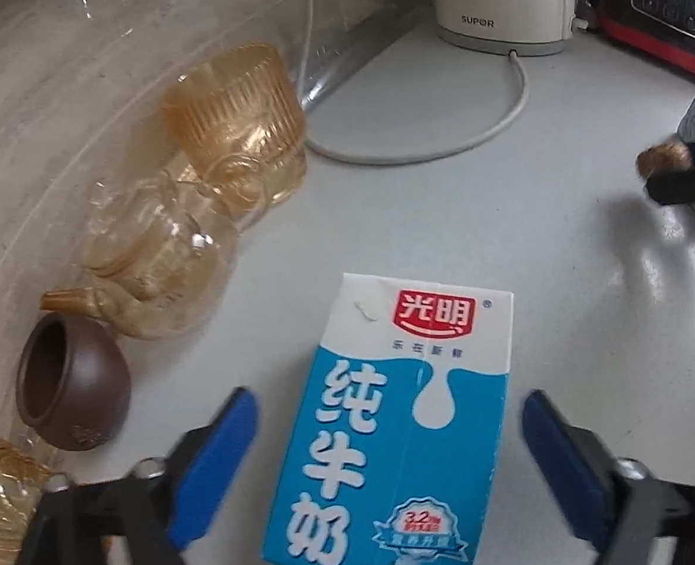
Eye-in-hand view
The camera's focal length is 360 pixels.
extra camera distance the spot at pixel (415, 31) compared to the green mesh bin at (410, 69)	not in this picture
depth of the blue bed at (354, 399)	not found
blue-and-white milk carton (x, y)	(394, 437)
